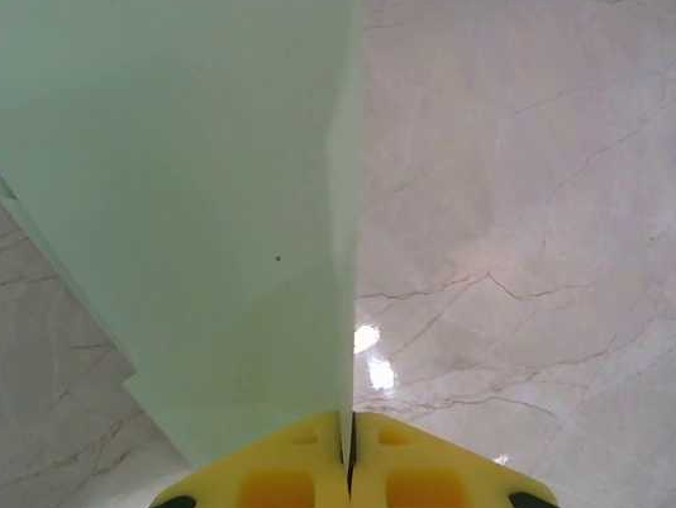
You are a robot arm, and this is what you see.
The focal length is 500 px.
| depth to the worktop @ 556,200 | 15 cm |
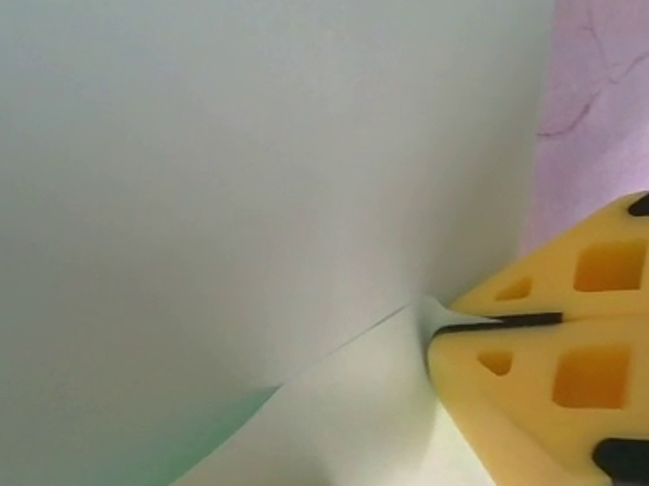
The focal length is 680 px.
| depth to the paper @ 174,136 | 7 cm |
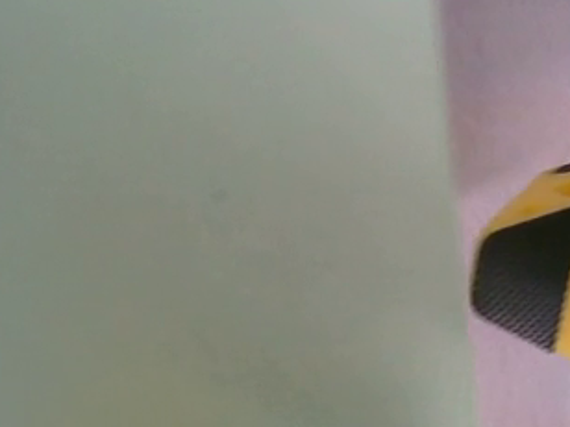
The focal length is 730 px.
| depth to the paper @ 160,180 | 10 cm |
